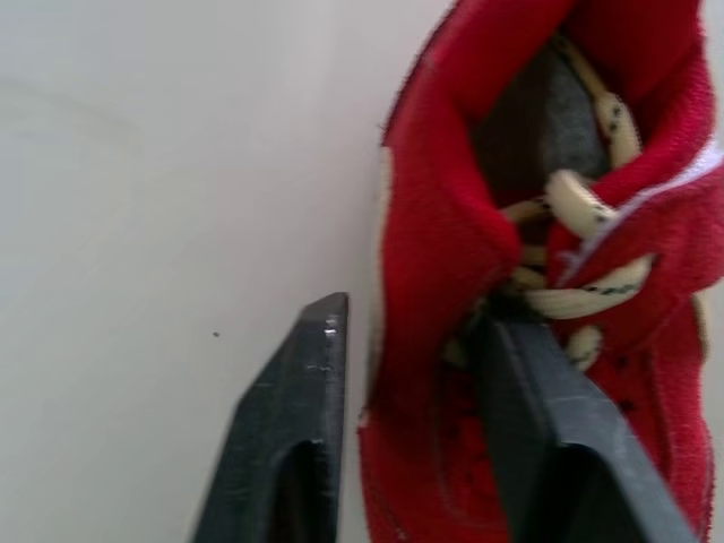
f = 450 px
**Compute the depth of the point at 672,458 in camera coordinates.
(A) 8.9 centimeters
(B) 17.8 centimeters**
A

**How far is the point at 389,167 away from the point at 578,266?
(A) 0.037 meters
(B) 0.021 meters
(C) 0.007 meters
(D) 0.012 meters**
A

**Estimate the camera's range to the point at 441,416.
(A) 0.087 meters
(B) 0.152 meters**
A

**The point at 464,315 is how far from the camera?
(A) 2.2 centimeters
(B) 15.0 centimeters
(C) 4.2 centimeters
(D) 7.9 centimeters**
D

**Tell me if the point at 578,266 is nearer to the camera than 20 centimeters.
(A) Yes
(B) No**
A

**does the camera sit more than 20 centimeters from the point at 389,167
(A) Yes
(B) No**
B

